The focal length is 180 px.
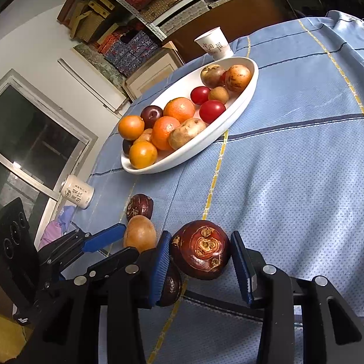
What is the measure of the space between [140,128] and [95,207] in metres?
0.233

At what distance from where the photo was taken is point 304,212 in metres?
0.102

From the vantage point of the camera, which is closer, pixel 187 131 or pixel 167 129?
pixel 187 131

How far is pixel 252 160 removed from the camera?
156 mm

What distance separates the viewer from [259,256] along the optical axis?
85 mm

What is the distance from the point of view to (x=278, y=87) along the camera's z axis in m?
0.183

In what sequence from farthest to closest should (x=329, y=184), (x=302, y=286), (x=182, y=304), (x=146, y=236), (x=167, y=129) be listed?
1. (x=167, y=129)
2. (x=146, y=236)
3. (x=182, y=304)
4. (x=329, y=184)
5. (x=302, y=286)

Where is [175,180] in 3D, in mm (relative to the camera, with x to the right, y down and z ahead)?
(-7, -2, 216)

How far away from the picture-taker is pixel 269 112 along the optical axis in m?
0.172

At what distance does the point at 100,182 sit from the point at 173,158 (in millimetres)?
338

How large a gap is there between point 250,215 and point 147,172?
0.130 m

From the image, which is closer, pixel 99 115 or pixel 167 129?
pixel 167 129

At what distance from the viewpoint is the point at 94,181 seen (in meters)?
0.486

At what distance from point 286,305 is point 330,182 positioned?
0.096 metres

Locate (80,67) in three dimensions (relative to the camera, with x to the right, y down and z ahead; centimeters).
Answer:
(-94.8, -103.0, 117.2)

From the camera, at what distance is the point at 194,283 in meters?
0.130

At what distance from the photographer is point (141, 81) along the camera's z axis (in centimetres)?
135.1
